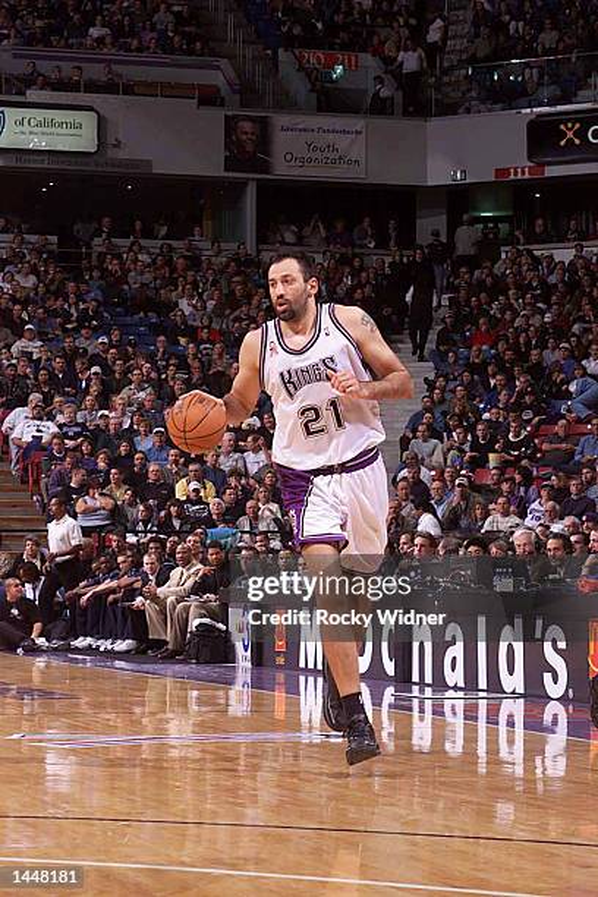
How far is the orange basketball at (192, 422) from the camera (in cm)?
794.9
